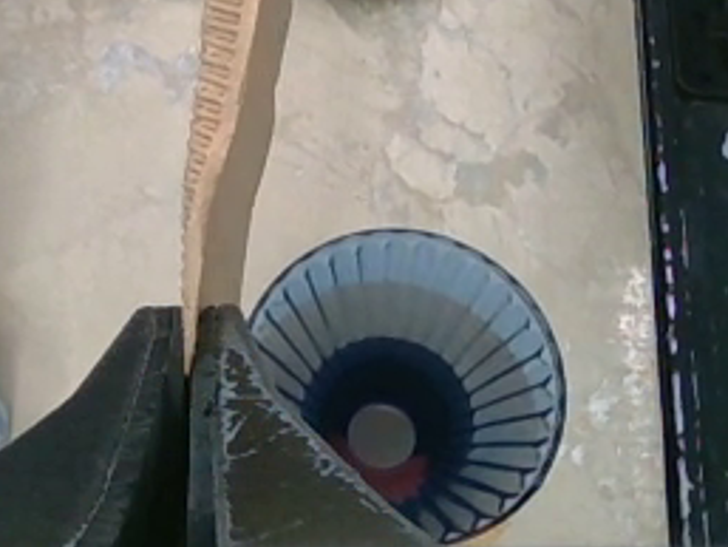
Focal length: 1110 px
**Can you tell me whether the point at x=298, y=301 or the point at x=256, y=386 is closer to the camera?**
Out of the point at x=298, y=301 and the point at x=256, y=386, closest to the camera is the point at x=256, y=386.

**i need the depth for the point at x=330, y=471
Answer in inches. A rough figure will do.**
The range from the camera to the point at x=330, y=471 is 4 inches.

**How far is the point at x=720, y=111 to the point at x=383, y=236? Answer in inches. A rough figure will do.**
Taking depth into account, the point at x=720, y=111 and the point at x=383, y=236 are 12 inches apart.

**Depth comparison between the point at x=720, y=111 and the point at x=256, y=435: which is farther?**
Of the point at x=720, y=111 and the point at x=256, y=435, the camera is farther from the point at x=720, y=111.

**Camera-to-point at x=97, y=94 range? Answer in inches. A rough figure will do.**
From the lens, the point at x=97, y=94 is about 23 inches away.

